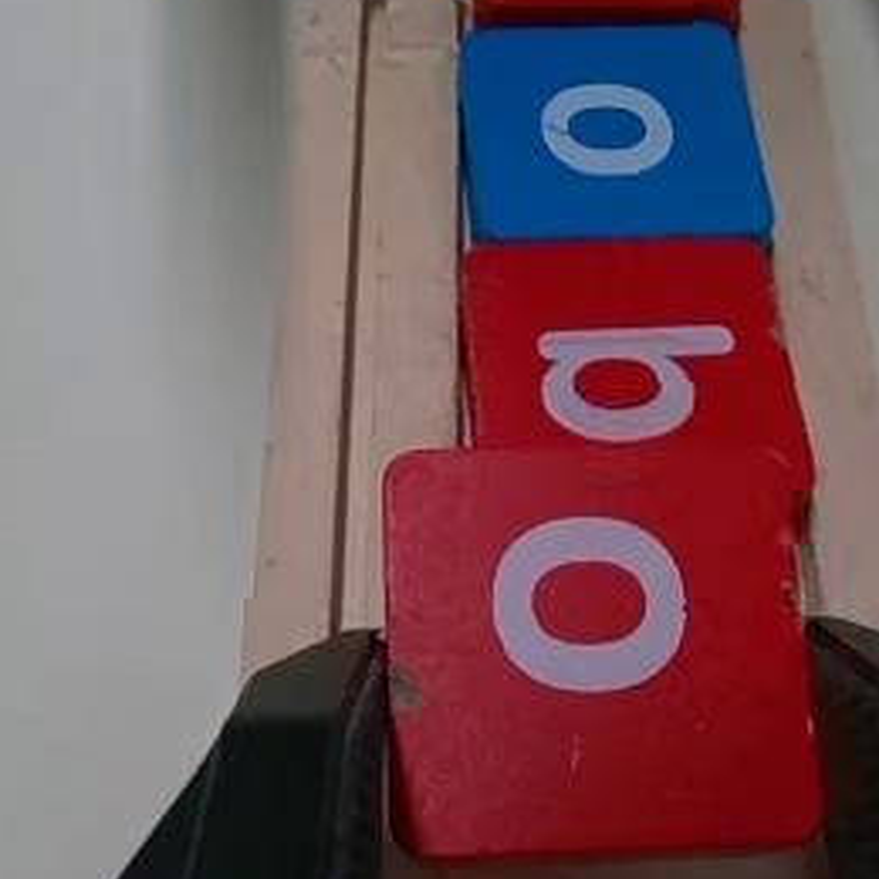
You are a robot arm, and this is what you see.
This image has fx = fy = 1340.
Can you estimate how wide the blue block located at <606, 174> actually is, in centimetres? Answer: 2.7
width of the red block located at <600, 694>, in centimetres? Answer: 2.8
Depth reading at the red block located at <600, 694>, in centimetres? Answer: 9.0
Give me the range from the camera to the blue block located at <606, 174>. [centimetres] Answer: 12.3
